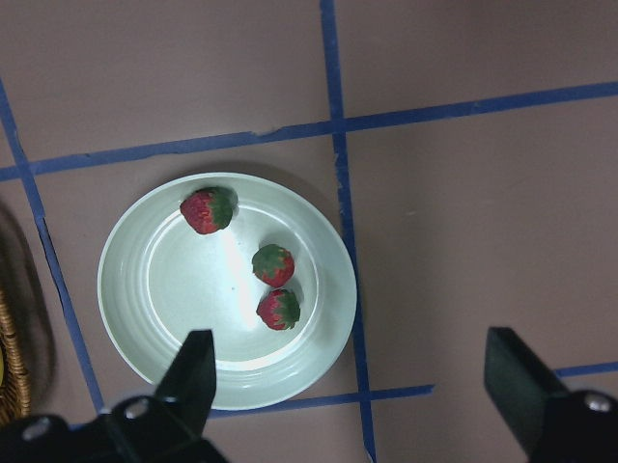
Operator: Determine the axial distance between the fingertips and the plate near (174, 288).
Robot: 193 millimetres.
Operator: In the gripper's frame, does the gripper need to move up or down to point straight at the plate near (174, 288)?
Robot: Down.
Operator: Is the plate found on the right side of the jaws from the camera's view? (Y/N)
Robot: N.
